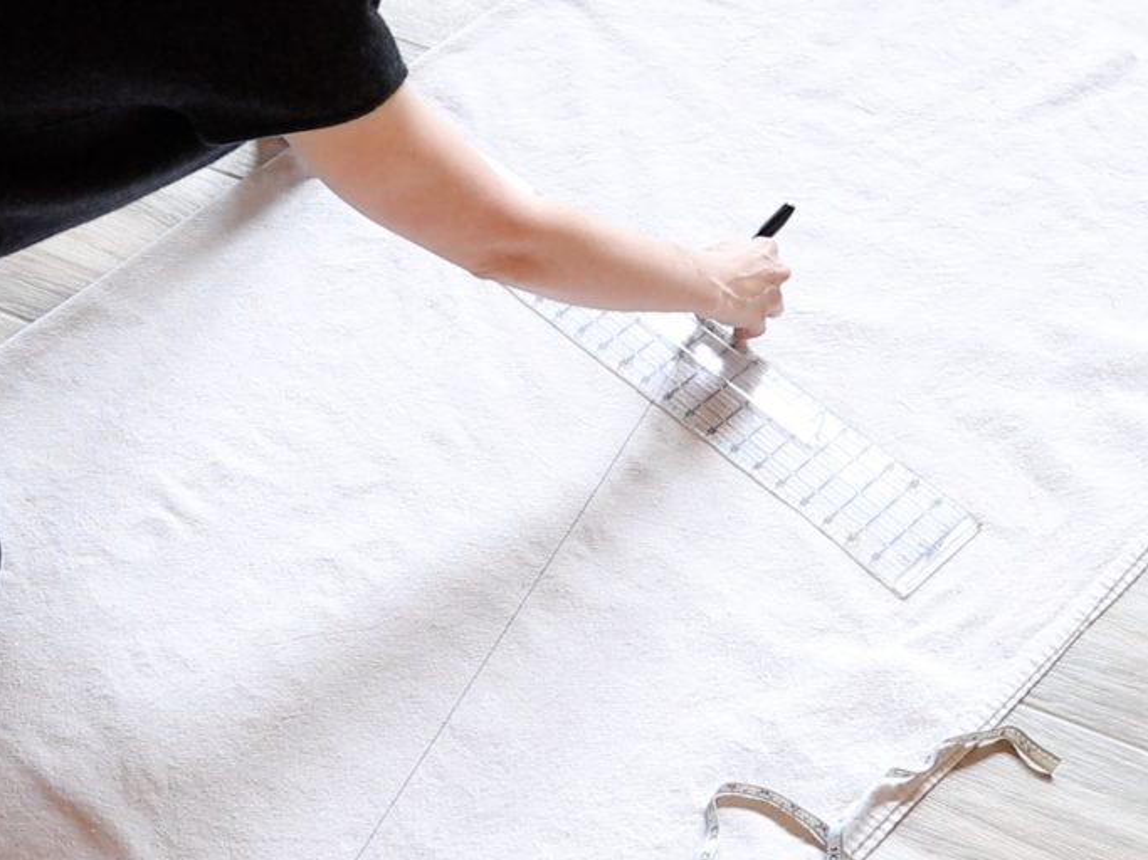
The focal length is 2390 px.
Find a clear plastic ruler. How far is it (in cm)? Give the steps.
Location: (777, 437)
Edge pixels: (511, 289), (952, 555)
Span in the image = √((952 − 511)² + (555 − 289)²) = 515 px
Real span ≈ 34.0 cm
Depth = focal length × real span ÷ span in the image = 2390 × 34.0 ÷ 515 = 157.8 cm
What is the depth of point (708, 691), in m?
1.51
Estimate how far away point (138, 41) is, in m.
1.16
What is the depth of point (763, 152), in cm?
169.2
